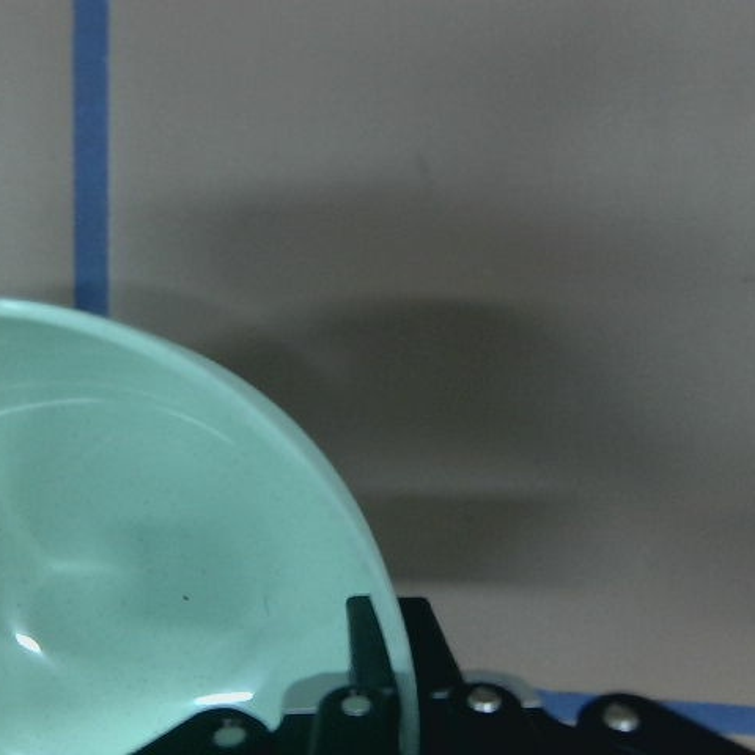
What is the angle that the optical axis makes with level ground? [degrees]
81
